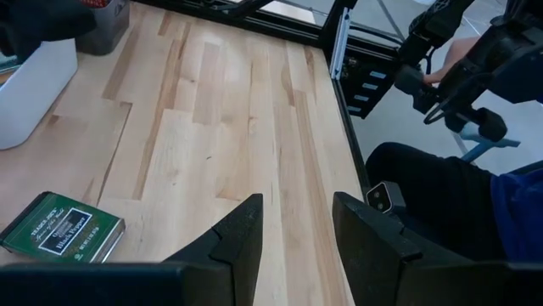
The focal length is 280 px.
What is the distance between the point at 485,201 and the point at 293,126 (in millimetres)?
644

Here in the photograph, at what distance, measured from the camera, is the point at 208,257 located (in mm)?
60

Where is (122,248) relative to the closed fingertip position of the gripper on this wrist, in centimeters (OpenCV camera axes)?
(-17.2, 8.0, 18.3)

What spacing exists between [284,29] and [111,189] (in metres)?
0.501

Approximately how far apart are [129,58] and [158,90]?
86mm

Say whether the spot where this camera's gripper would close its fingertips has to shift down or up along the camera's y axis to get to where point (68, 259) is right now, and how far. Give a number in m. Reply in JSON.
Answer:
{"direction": "down", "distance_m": 0.075}

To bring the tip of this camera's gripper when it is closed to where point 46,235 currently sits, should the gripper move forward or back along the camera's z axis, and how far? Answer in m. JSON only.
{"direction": "forward", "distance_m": 0.142}

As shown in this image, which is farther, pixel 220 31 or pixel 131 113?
pixel 220 31

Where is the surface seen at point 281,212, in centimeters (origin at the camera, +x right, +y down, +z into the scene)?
(1.0, 7.8, 37.5)

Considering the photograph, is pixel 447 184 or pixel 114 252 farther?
pixel 447 184

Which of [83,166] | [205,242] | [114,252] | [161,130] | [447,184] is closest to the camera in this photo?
[205,242]

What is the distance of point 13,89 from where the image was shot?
0.934 ft

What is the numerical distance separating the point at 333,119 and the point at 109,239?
0.406 meters

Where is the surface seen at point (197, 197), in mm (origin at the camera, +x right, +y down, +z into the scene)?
(-98, 54, 351)

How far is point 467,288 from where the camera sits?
0.138 ft

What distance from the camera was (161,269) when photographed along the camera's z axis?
0.116ft

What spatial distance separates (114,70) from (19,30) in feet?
0.536

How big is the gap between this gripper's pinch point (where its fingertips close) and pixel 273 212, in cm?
26.9

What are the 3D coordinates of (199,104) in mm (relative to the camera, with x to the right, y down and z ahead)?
(-120, -82, 444)

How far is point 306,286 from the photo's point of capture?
327mm

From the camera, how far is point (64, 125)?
0.353 metres

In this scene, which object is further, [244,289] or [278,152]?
[278,152]

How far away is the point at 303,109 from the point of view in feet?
1.687

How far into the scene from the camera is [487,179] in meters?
0.831

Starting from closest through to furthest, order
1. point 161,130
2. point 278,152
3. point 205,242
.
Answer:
point 205,242, point 161,130, point 278,152

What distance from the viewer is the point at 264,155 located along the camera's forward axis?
1.392 feet

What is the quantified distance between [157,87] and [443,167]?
2.704ft
